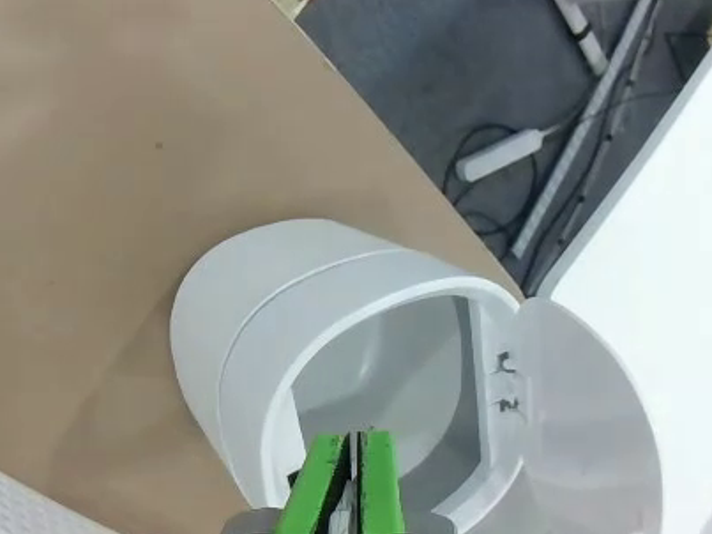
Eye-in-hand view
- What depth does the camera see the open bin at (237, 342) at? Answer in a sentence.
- Looking through the camera, the open bin at (237, 342) is about 24.8 cm away.
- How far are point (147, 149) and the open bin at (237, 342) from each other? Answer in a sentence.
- The real-world distance between point (147, 149) and the open bin at (237, 342) is approximately 11.9 cm.
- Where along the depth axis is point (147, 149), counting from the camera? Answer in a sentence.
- The depth at point (147, 149) is 30.4 cm.
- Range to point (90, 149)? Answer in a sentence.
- As far as I can tell, point (90, 149) is 29.0 cm from the camera.
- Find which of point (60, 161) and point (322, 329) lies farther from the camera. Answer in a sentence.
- Seen from the camera, of point (60, 161) and point (322, 329) the further one is point (60, 161).
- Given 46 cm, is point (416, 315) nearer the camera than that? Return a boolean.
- true
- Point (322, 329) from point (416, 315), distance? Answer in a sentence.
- The vector from point (322, 329) to point (416, 315) has a length of 11.5 cm.
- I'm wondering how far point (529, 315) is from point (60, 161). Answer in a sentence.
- The vector from point (60, 161) to point (529, 315) has a length of 22.4 cm.
